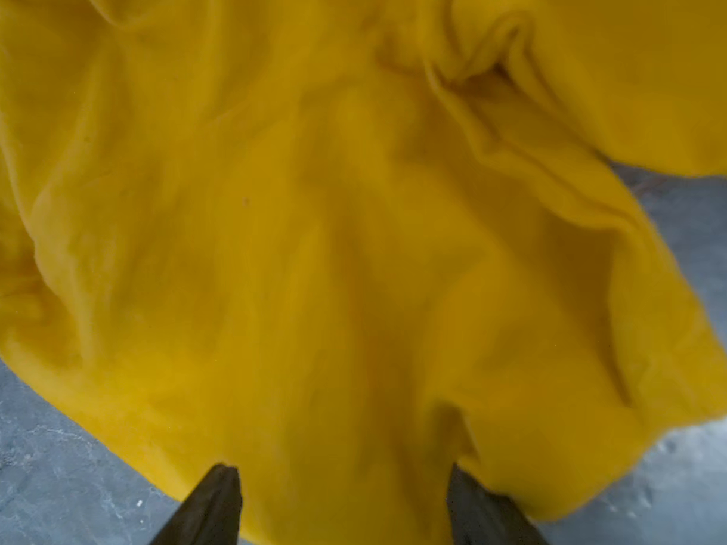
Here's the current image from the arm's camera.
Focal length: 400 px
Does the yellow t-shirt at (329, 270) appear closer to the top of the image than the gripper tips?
yes

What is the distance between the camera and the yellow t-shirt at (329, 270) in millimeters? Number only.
102

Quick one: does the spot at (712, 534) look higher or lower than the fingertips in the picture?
lower

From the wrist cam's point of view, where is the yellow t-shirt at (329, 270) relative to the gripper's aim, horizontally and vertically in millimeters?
4 left, 38 up

